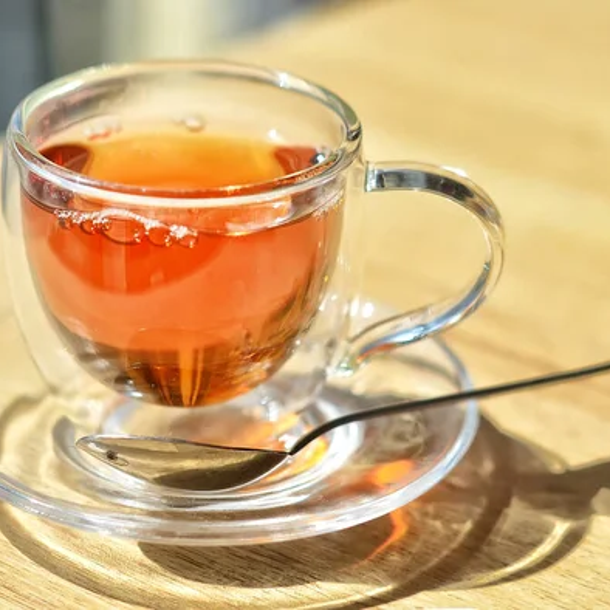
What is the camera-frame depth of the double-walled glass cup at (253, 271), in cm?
58.8
